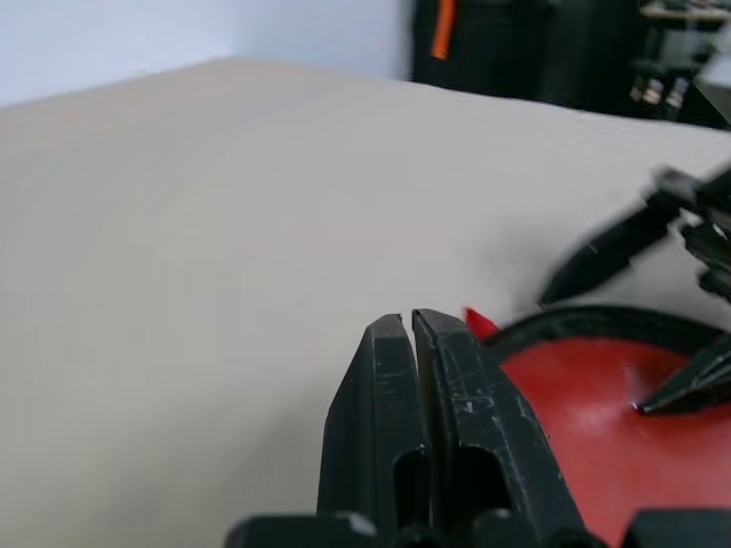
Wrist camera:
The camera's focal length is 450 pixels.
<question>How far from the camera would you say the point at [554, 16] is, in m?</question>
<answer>Looks like 0.841 m.</answer>
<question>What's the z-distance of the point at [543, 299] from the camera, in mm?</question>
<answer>The camera is 216 mm from the point at [543, 299].</answer>
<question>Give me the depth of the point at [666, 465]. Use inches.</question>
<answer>The camera is 5.6 in from the point at [666, 465].</answer>
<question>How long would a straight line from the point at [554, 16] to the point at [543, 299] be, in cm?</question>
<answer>I get 84.5 cm.</answer>
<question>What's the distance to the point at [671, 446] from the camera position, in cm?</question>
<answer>Somewhere near 14.6 cm.</answer>
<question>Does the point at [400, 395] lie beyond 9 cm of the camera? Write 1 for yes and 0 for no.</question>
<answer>0</answer>
